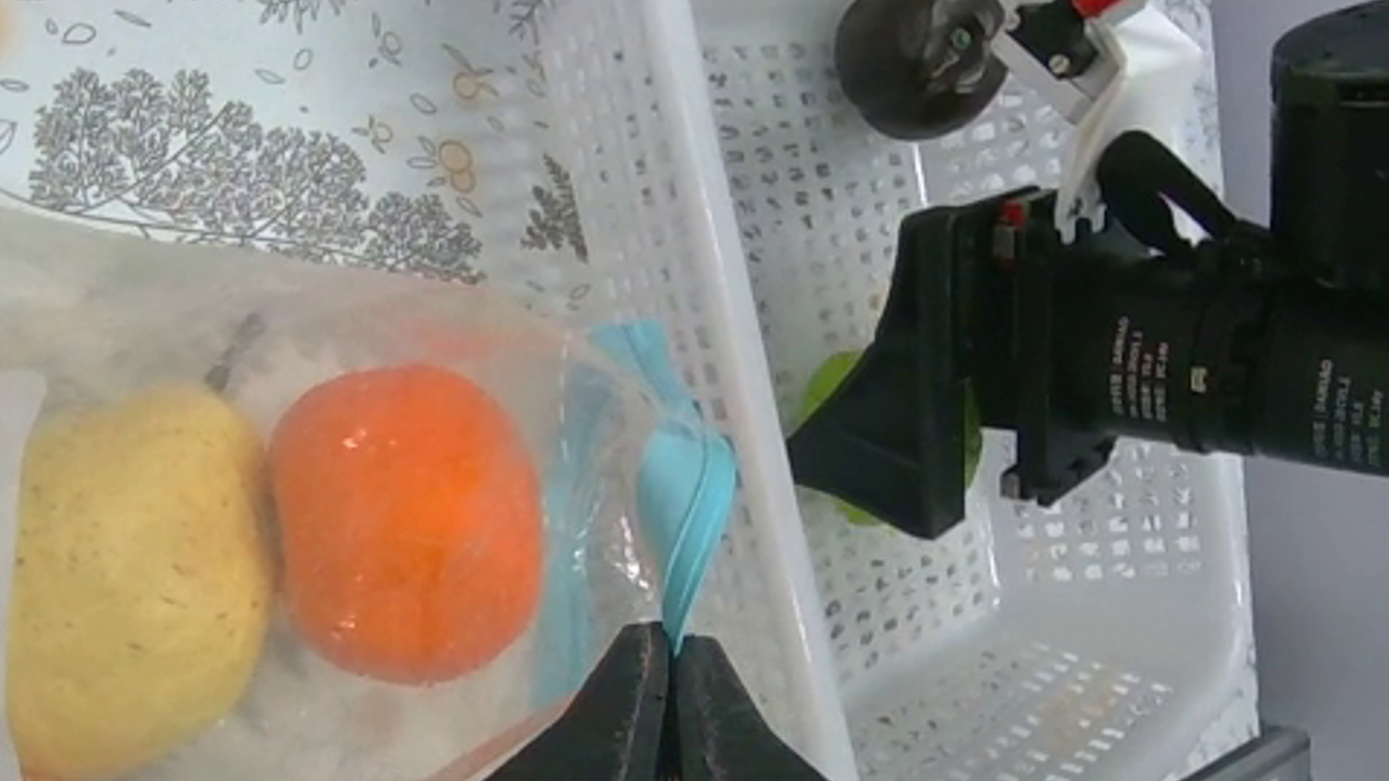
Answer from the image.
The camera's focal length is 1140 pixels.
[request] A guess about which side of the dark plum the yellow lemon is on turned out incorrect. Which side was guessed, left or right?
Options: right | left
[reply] right
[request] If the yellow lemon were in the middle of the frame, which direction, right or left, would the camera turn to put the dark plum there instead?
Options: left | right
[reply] right
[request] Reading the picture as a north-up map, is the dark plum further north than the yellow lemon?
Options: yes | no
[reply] yes
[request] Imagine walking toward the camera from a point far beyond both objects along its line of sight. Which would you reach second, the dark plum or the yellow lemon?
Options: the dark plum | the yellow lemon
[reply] the yellow lemon
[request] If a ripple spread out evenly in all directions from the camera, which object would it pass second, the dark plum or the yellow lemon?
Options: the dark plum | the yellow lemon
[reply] the dark plum
